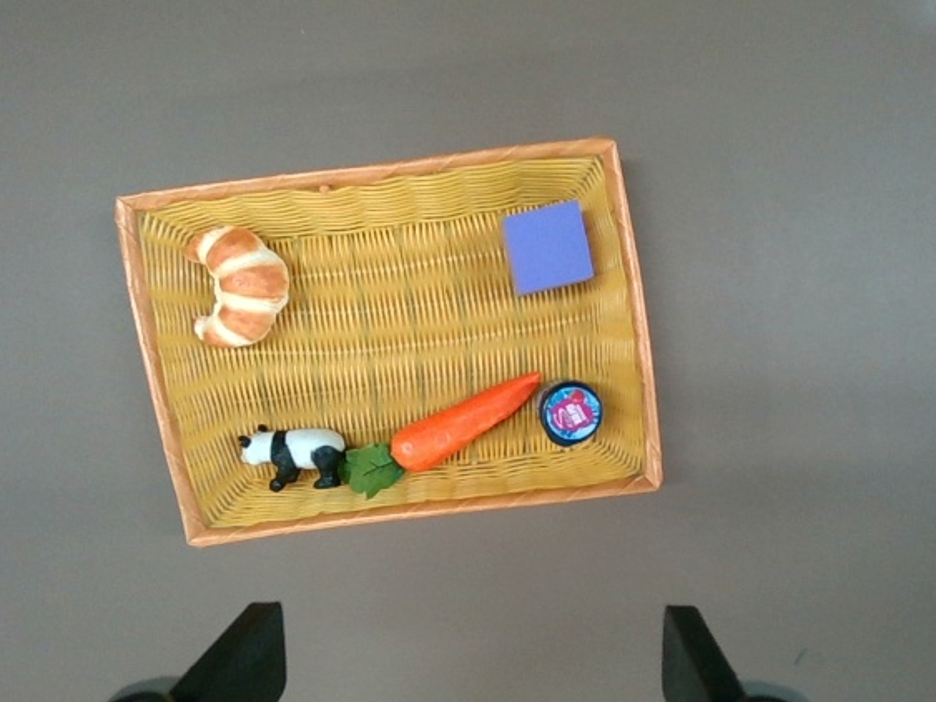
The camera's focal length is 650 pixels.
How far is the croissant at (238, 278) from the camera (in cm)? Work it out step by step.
Physical size ≈ 9.7 cm
Edges: (232, 227), (247, 345)
Apparent size = √((247 − 232)² + (345 − 227)²) = 119 px
Distance = focal length × physical size ÷ apparent size = 650 × 9.7 ÷ 119 = 53.0 cm
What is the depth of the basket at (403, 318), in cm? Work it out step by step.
Physical size ≈ 39.8 cm
Edges: (147, 372), (643, 311)
Apparent size = √((643 − 147)² + (372 − 311)²) = 500 px
Distance = focal length × physical size ÷ apparent size = 650 × 39.8 ÷ 500 = 51.7 cm
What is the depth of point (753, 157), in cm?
56.4
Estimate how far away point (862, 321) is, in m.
0.581
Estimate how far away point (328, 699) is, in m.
0.609
